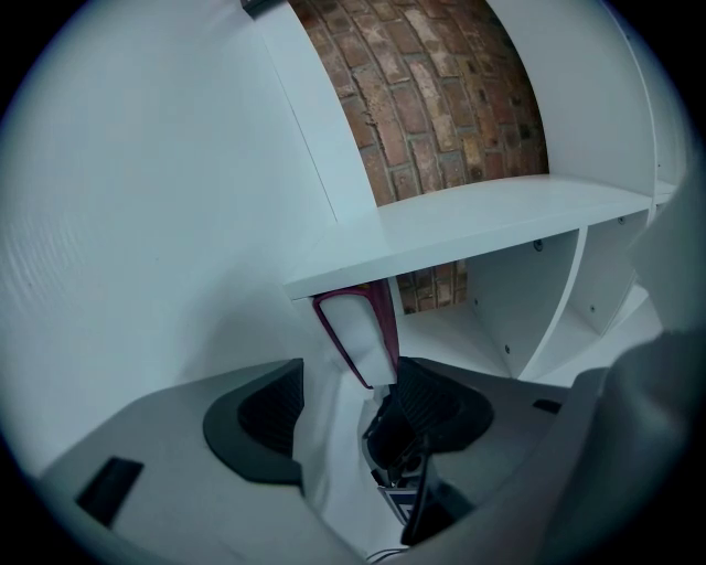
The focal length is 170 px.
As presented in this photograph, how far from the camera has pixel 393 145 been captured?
266 millimetres

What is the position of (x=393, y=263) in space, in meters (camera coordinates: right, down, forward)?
(0.023, -0.010, 0.098)

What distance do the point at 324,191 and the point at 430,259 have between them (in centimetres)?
22.4

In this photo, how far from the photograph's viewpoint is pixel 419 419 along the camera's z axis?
0.216 ft

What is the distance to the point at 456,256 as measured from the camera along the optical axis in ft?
0.294

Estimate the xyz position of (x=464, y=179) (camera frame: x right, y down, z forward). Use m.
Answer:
(0.233, -0.215, 0.283)

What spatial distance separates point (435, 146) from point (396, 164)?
90mm

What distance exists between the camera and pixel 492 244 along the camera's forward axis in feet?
0.272

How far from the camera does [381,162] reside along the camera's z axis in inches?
11.22

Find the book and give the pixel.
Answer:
(359, 331)

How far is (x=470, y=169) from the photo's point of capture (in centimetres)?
27.1

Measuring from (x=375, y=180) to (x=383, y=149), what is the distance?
0.064m

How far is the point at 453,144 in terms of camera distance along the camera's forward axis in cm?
25.0

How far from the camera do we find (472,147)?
0.808 ft

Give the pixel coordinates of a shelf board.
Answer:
(474, 221)
